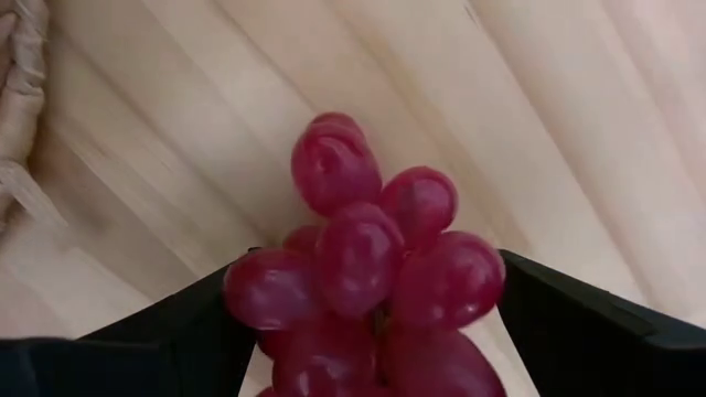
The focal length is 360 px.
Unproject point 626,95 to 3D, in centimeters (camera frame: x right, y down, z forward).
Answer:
(8.5, -3.2, 10.8)

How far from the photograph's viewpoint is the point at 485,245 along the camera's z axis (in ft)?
0.262

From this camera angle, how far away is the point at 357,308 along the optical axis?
74 millimetres

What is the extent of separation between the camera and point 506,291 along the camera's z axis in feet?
0.314

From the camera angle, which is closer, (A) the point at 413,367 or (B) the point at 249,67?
(A) the point at 413,367

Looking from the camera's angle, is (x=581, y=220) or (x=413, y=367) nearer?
(x=413, y=367)

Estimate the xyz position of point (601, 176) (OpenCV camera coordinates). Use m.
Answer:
(0.081, -0.007, 0.114)

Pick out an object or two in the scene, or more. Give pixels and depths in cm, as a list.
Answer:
- grapes [364,265]: 7.2 cm

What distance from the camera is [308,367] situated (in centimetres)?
7.2

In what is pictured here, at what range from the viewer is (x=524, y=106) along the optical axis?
107mm

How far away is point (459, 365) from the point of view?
0.075 metres

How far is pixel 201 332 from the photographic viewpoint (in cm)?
6.7

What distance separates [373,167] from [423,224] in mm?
18

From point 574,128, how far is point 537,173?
0.017 meters

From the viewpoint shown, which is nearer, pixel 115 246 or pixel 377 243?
pixel 377 243

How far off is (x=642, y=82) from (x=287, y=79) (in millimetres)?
107

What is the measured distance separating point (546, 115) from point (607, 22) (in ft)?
0.099

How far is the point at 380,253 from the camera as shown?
0.241ft
